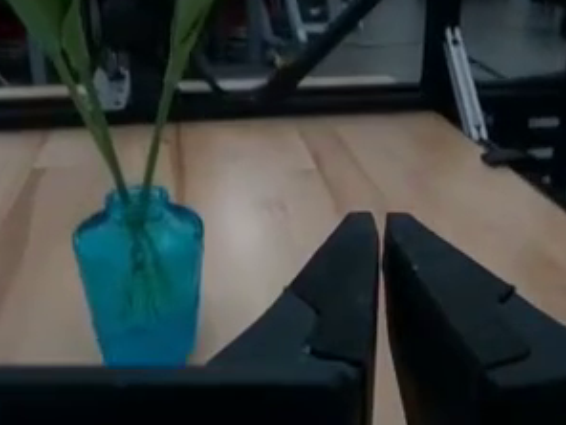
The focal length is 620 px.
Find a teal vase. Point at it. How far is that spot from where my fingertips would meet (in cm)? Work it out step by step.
Where the fingertips would meet: at (388, 245), depth ~ 11.0 cm
Teal vase: at (138, 274), depth ~ 32.8 cm
Forward = object depth - fingertip depth = 32.8 - 11.0 = 21.8 cm
Right of the fingertips ~ -11.2 cm
Down from the fingertips ~ 5.4 cm
Distance = sqrt(forward**2 + right**2 + down**2) = sqrt(21.8**2 + (-11.2)**2 + 5.4**2) = 25.1 cm
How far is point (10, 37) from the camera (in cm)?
297.1
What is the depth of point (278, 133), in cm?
71.4
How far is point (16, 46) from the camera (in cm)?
299.5
